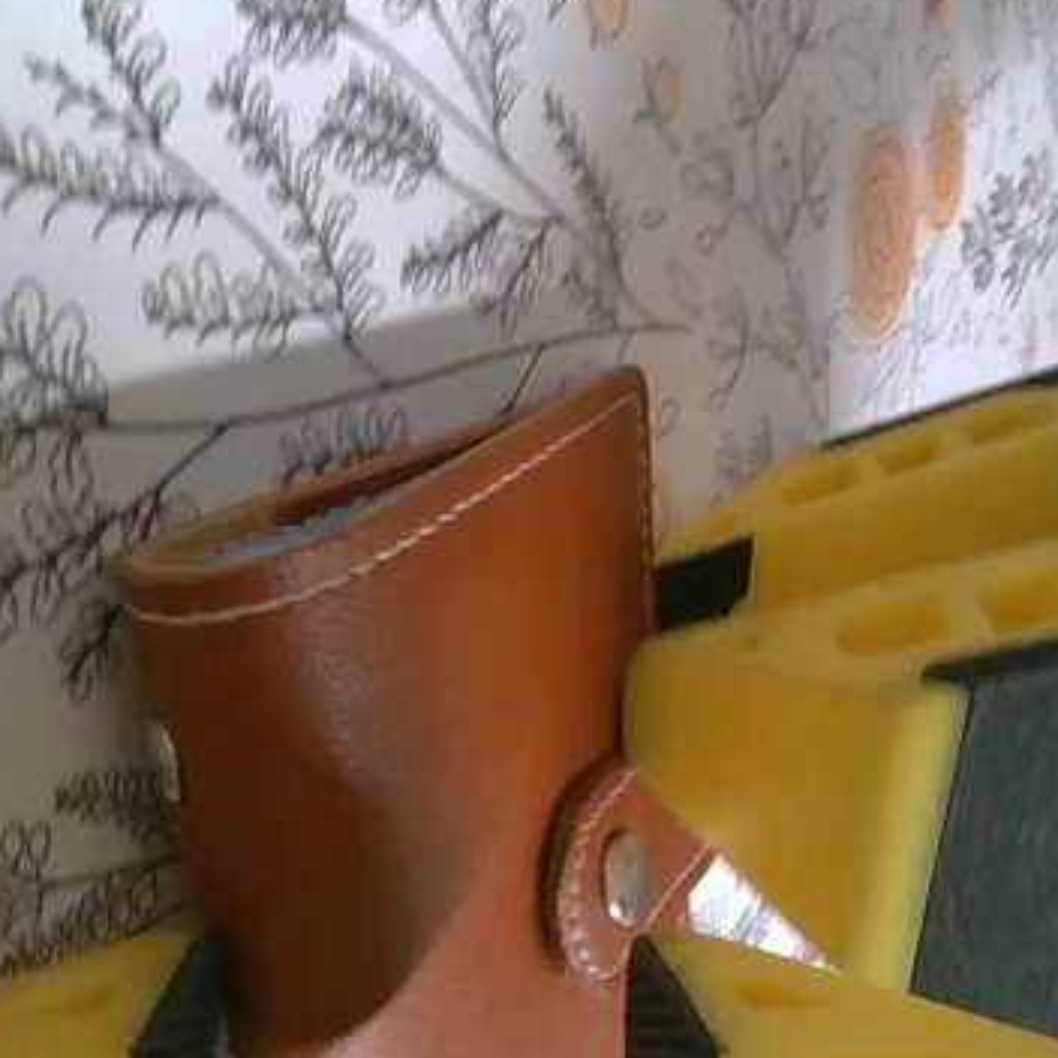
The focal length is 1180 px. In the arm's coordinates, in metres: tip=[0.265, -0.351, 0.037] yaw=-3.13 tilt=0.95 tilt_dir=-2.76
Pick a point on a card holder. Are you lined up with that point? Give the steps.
Card holder: pixel (398, 710)
Spot straight below the gripper: (390, 971)
Error right in the image ≈ 0.001 m
Error up in the image ≈ 0.022 m
Image right, in the arm's axes = (cos(yaw), sin(yaw)) = (cos(-3.13), sin(-3.13)) = (-1.000, -0.012)
Image up, in the arm's axes = (-sin(yaw), cos(yaw)) = (0.012, -1.000)
Move = error right * image right + error up * image up = 0.001 * (-1.000, -0.012) + 0.022 * (0.012, -1.000) = (-0.001, -0.022) m
Goal = tip + move = (0.265, -0.351) + (-0.001, -0.022) = (0.264, -0.373) m
Length of the move = sqrt((-0.001)^2 + (-0.022)^2) = 0.022 m
Lined up (within 0.02 m)? 0.022 >= 0.02, so no
